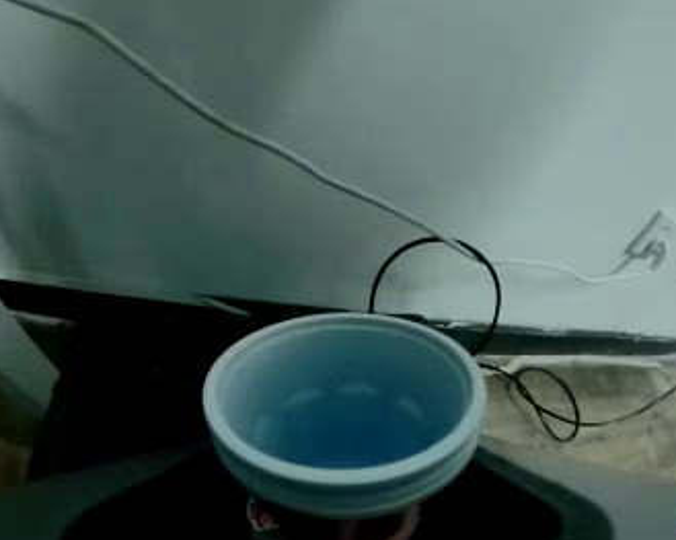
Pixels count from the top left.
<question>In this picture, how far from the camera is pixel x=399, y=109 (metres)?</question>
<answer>0.269 metres from the camera.</answer>
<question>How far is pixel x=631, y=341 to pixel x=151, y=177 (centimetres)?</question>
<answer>Approximately 111.0 centimetres.</answer>
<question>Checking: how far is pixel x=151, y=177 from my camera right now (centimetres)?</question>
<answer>Depth: 29.9 centimetres.</answer>
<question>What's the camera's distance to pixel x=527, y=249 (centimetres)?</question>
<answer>Roughly 40.5 centimetres from the viewpoint.</answer>
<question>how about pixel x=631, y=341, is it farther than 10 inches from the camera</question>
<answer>Yes.</answer>
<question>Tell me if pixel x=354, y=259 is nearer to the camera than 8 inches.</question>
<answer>No.</answer>
